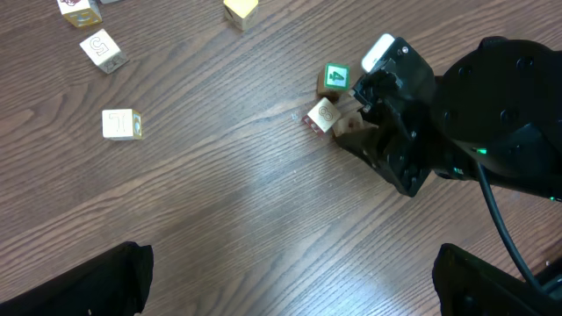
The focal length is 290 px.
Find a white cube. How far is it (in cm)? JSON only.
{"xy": [100, 47], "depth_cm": 30.1}
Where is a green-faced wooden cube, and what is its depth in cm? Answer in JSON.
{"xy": [335, 75], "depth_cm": 33.6}
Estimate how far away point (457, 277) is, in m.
0.081
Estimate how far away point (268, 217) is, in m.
0.347
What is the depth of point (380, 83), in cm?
21.7
